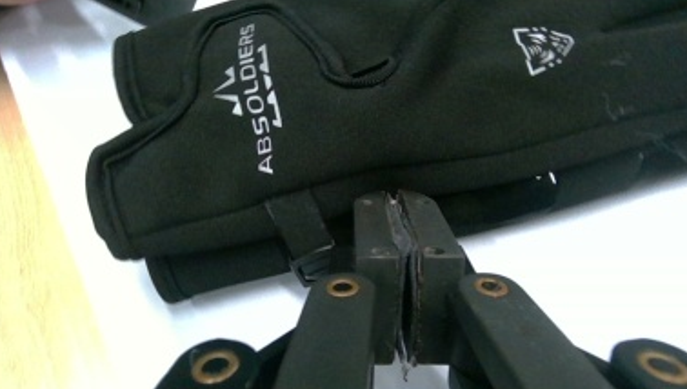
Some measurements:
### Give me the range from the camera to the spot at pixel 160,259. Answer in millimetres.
109 millimetres

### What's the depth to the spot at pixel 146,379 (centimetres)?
12.8 centimetres

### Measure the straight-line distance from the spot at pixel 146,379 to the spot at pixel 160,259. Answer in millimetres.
49 millimetres

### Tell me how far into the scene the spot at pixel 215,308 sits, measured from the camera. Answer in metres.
0.119 metres

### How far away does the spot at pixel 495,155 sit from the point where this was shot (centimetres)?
10.6 centimetres

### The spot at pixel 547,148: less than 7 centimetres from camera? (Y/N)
N

